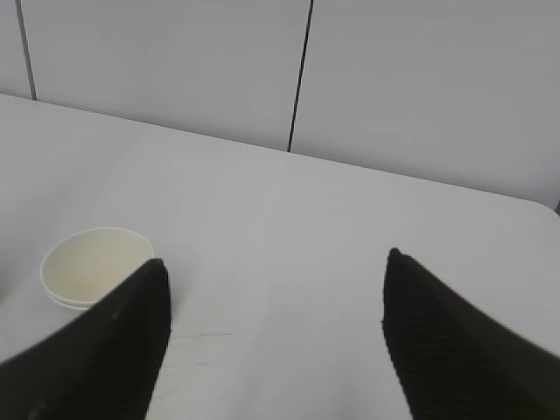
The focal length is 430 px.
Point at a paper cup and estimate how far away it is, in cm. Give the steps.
Location: (90, 262)
Edge pixels: (48, 296), (131, 230)
Apparent size = √((131 - 48)² + (296 - 230)²) = 106 px
Physical size ≈ 7.2 cm
Depth = focal length · physical size / apparent size = 430 · 7.2 / 106 = 29.2 cm
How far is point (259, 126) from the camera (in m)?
0.632
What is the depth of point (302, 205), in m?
0.521
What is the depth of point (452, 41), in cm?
52.2
